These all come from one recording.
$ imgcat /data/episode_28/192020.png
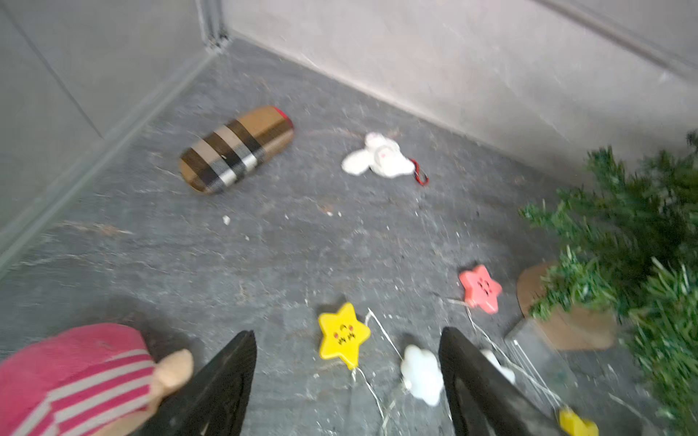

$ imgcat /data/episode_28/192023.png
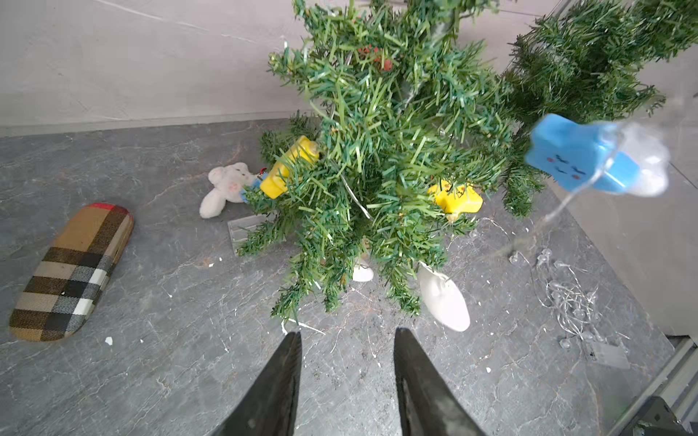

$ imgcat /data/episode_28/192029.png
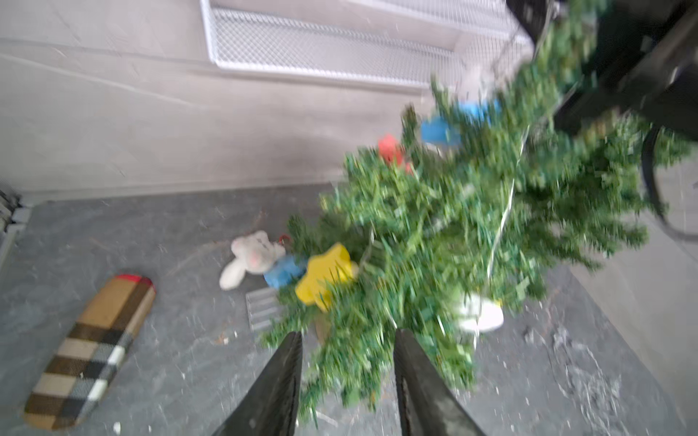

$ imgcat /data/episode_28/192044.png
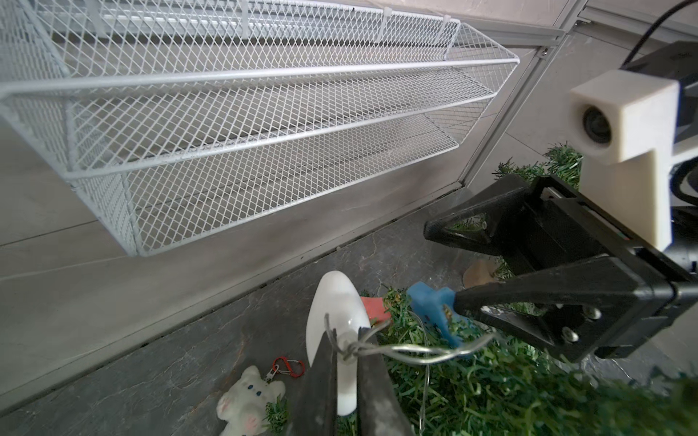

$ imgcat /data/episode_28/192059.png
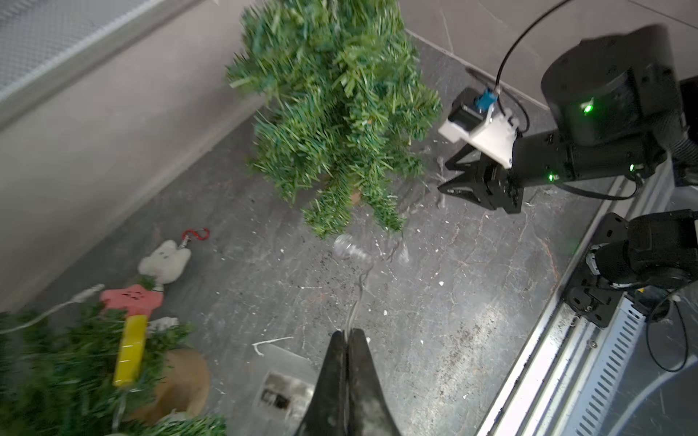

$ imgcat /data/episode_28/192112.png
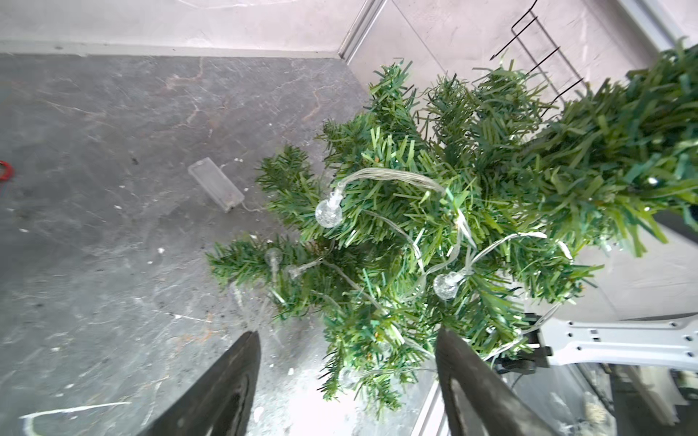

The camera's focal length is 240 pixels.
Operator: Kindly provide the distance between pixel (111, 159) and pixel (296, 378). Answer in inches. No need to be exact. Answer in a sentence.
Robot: Pixel (296, 378) lies at a distance from pixel (111, 159) of about 14 inches.
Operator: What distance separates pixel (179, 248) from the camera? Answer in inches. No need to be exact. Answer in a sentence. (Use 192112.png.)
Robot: The depth of pixel (179, 248) is 12 inches.
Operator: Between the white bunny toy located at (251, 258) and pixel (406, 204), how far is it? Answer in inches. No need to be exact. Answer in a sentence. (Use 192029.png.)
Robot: The distance from pixel (406, 204) to the white bunny toy located at (251, 258) is 12 inches.
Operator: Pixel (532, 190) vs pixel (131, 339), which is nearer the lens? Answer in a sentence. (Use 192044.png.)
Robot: Depth-wise, of pixel (532, 190) and pixel (131, 339), the nearer is pixel (532, 190).
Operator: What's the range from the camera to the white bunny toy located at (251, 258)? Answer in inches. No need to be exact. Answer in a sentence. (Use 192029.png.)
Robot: From the lens, the white bunny toy located at (251, 258) is about 16 inches away.
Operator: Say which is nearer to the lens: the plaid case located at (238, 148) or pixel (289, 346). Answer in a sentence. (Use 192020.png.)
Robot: Between pixel (289, 346) and the plaid case located at (238, 148), the nearer to the camera turns out to be pixel (289, 346).
